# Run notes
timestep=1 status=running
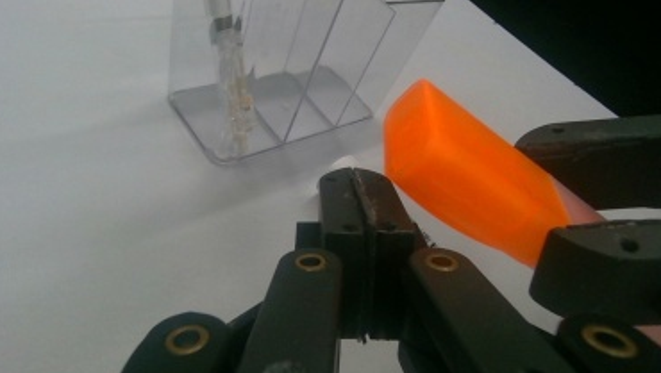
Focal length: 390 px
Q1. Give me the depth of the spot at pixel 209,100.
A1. about 216 millimeters

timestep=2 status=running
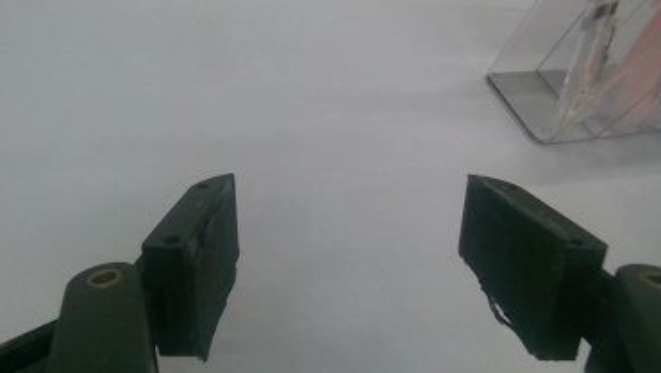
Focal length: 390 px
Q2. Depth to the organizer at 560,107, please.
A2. about 209 millimeters

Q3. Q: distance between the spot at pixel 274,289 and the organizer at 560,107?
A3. about 176 millimeters

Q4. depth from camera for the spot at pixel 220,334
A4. about 121 millimeters

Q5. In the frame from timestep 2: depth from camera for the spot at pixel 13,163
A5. about 137 millimeters

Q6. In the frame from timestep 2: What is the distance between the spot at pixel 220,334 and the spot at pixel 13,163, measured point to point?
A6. about 101 millimeters

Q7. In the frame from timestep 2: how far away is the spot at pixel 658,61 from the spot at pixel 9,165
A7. about 274 millimeters

